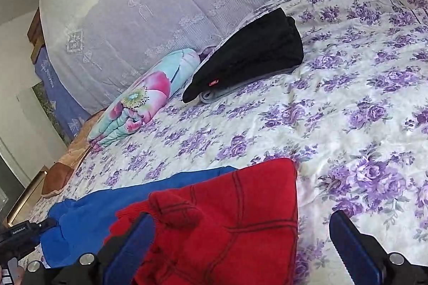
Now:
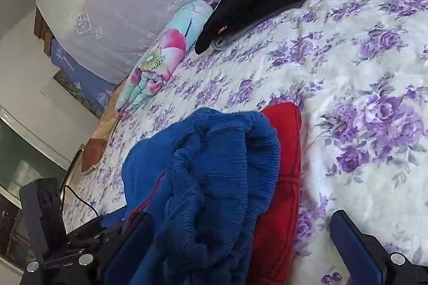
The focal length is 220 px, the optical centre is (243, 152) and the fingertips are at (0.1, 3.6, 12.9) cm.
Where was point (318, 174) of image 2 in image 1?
[315, 224]
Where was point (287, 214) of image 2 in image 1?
[288, 254]
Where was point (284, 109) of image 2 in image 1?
[283, 163]
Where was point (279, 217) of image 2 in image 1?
[280, 256]
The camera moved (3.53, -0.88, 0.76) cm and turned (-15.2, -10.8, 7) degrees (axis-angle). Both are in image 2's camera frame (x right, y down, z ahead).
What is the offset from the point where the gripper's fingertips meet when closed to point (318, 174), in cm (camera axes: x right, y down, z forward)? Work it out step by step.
Match in image 1: (315, 224)
Lens distortion: too large to triangulate
Estimated depth ≈ 12.8 cm
Right of the camera ≈ 4.5 cm
Down from the camera ≈ 1.4 cm
Offset = (right, down, depth) - fingertips = (4.5, 1.4, 12.8) - (0.1, 3.6, 12.9) = (4.4, -2.2, -0.1) cm
Would the fingertips close on that exact spot? no
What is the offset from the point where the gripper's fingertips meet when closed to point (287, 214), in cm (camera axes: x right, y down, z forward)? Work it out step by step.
Match in image 1: (288, 254)
Lens distortion: too large to triangulate
Estimated depth ≈ 11.3 cm
Right of the camera ≈ 2.4 cm
Down from the camera ≈ 3.3 cm
Offset = (right, down, depth) - fingertips = (2.4, 3.3, 11.3) - (0.1, 3.6, 12.9) = (2.3, -0.3, -1.6) cm
Would the fingertips close on that exact spot? maybe
